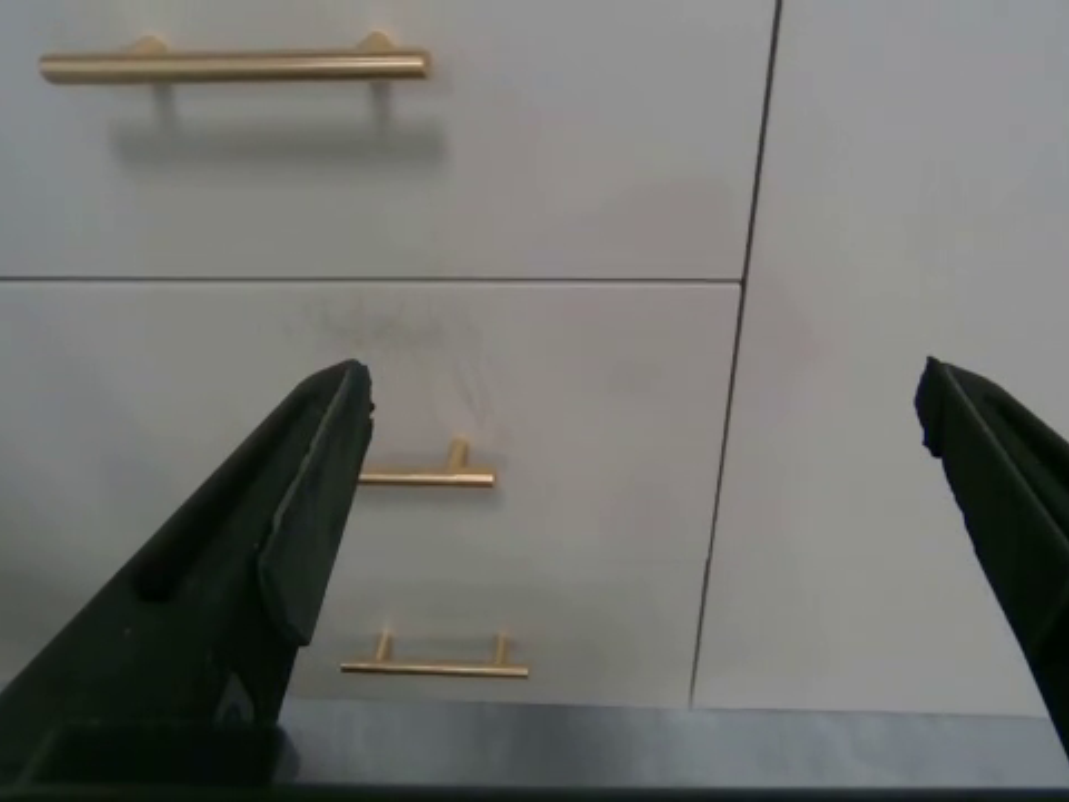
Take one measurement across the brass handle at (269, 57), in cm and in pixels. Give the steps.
Actual size ≈ 14.2 cm
Edge pixels: (41, 62), (428, 55)
Size in pixels = sqrt((428 - 41)^2 + (62 - 55)^2) = 387 px
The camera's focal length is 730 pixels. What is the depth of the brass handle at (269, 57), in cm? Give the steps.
Depth = focal length * actual size / size in pixels = 730 * 14.2 / 387 = 26.8 cm
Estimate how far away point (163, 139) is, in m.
0.315
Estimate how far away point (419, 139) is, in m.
0.315
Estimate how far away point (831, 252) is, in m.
0.352
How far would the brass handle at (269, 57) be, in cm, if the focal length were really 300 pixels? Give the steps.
Depth = focal length * actual size / size in pixels = 300 * 14.2 / 387 = 11.0 cm
